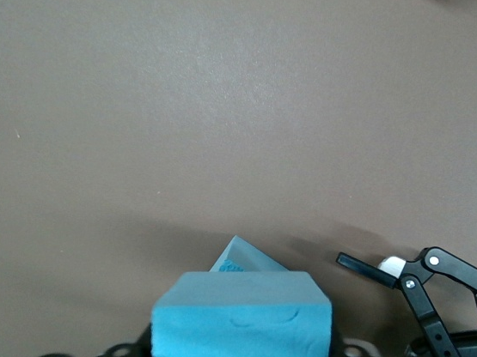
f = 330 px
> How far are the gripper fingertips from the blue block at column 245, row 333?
2 inches
